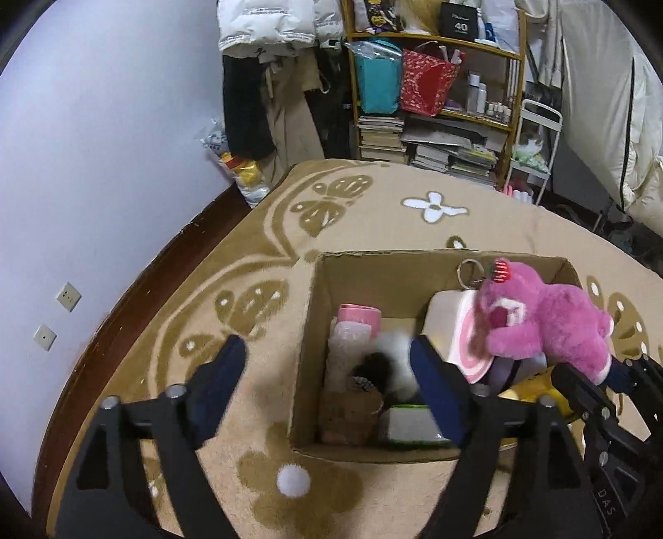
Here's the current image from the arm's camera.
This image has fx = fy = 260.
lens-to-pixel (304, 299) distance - 12.0 inches
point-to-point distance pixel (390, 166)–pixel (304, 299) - 14.9 inches
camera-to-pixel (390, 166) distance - 20.4 inches
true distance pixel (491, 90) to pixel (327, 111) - 31.0 inches
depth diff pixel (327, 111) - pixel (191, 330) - 27.2 inches
